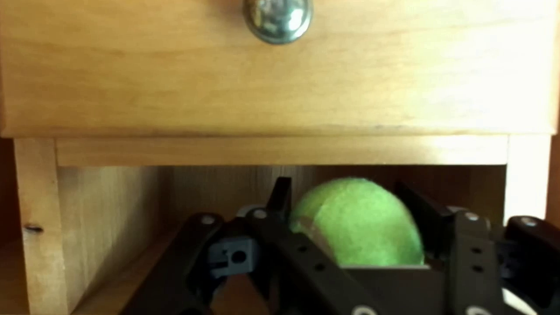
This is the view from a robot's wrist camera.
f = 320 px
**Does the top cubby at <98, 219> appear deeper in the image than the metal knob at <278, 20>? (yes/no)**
Yes

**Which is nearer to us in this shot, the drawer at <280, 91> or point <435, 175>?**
The drawer at <280, 91>

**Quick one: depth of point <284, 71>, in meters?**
0.114m

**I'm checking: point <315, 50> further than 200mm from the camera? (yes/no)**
No

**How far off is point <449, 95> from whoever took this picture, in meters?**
0.115m

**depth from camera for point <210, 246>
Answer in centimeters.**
10.7cm

